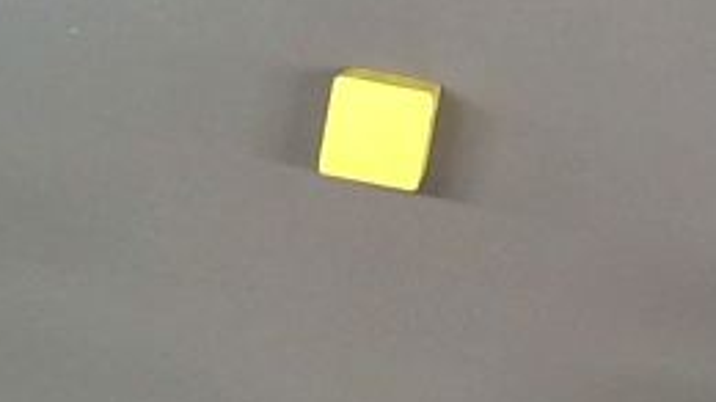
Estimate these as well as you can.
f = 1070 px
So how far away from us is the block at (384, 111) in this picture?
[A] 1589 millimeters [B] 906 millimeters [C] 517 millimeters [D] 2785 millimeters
C
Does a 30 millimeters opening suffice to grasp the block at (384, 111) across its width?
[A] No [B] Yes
A
